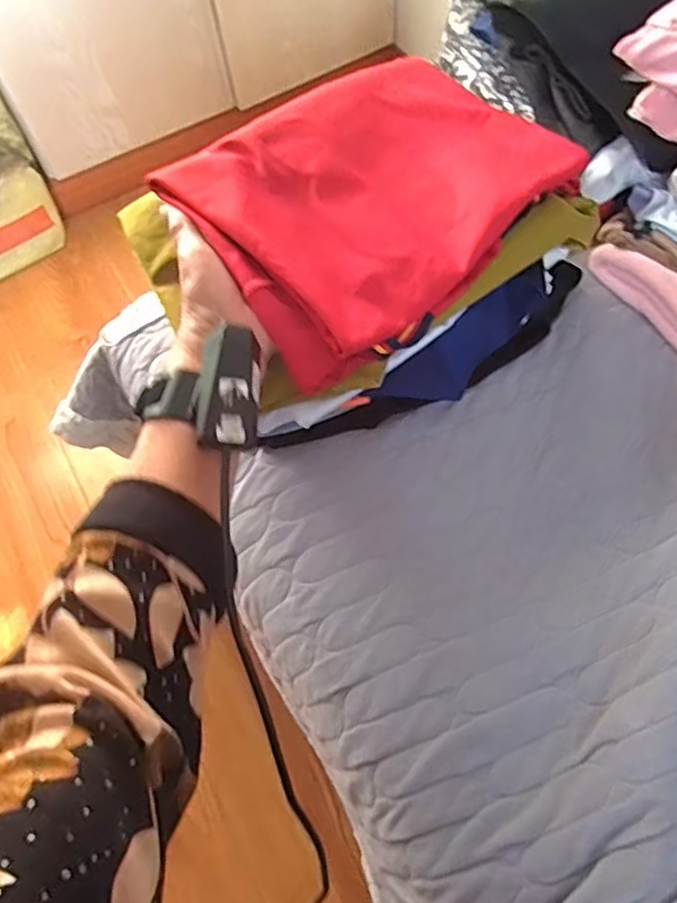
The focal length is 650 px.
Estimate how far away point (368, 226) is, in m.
0.466
